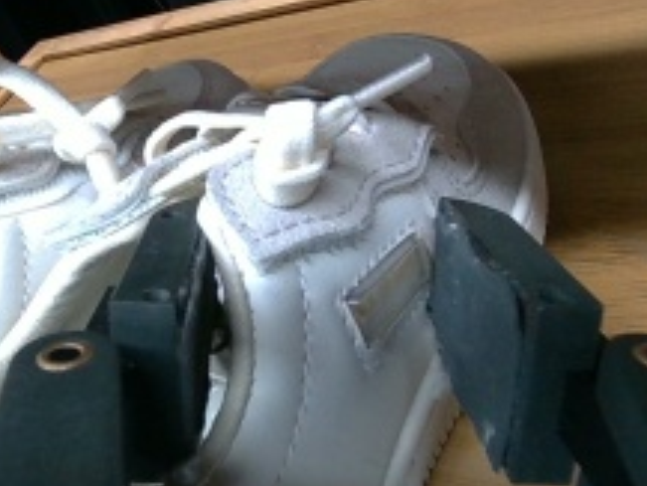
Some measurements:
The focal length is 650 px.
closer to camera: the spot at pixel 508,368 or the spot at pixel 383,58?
spot at pixel 508,368
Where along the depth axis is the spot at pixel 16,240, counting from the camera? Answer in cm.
12.1
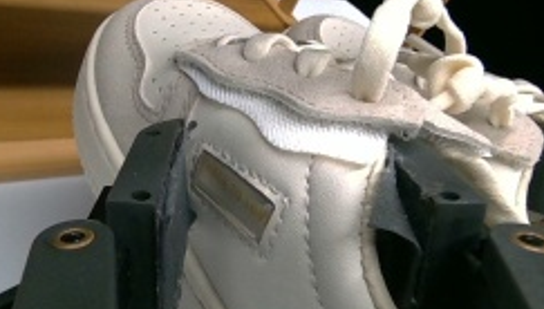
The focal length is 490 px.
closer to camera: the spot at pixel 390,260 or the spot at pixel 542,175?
spot at pixel 390,260
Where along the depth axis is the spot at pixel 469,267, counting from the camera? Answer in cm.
7.5
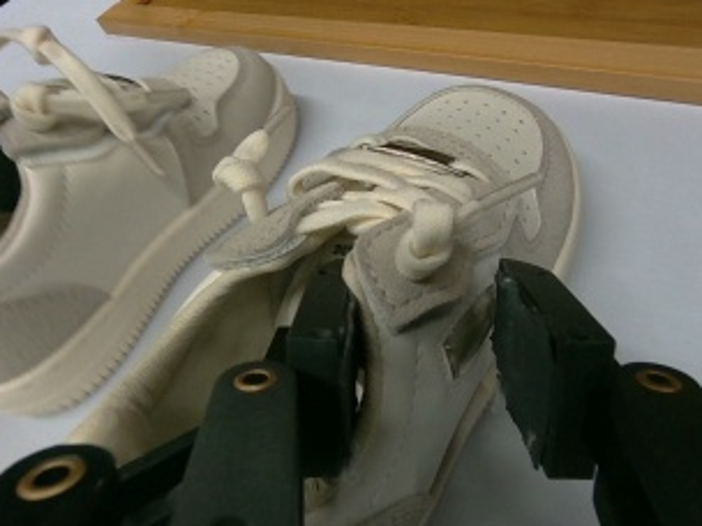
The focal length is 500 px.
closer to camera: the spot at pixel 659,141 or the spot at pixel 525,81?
spot at pixel 659,141
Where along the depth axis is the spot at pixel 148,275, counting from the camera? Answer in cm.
17.7
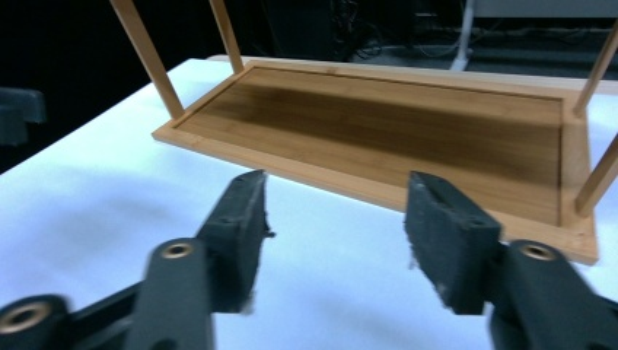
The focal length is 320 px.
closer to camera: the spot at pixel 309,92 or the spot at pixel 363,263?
spot at pixel 363,263
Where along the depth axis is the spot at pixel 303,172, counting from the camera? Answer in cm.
31.4
